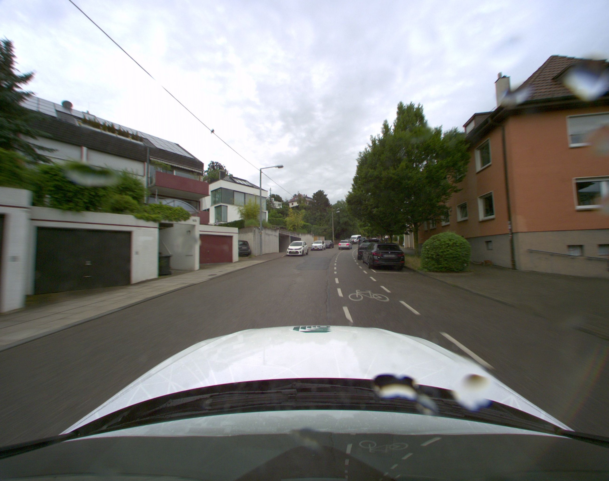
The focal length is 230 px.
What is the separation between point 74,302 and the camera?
577cm

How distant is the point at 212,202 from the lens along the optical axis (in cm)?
3965

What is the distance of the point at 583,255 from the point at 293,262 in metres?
14.7

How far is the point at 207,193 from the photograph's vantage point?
20800 millimetres

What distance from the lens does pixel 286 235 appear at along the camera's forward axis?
104 ft

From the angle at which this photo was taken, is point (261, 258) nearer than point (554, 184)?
No

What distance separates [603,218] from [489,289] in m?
8.43

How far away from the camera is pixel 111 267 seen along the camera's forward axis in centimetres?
875

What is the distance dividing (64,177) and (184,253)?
6.49 metres

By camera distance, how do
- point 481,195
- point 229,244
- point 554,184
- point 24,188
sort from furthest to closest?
point 229,244, point 481,195, point 554,184, point 24,188

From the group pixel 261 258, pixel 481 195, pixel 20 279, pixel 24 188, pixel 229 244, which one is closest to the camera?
pixel 20 279

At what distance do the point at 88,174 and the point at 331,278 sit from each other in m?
9.69

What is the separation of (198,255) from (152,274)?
308 centimetres

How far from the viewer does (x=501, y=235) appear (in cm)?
1183

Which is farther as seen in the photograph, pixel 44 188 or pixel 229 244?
pixel 229 244

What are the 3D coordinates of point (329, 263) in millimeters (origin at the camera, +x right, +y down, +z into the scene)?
(1384, 1608, 15239)

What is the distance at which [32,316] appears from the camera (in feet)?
15.4

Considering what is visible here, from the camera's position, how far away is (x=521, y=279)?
832 cm

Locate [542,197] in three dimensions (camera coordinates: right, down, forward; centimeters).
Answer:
(1081, -191, 1053)

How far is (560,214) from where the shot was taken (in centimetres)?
1038

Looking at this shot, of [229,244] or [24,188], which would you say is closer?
[24,188]

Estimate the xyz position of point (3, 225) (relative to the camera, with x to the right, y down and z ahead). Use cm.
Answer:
(-716, -32, 534)

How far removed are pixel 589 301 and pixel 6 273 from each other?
13.8 metres
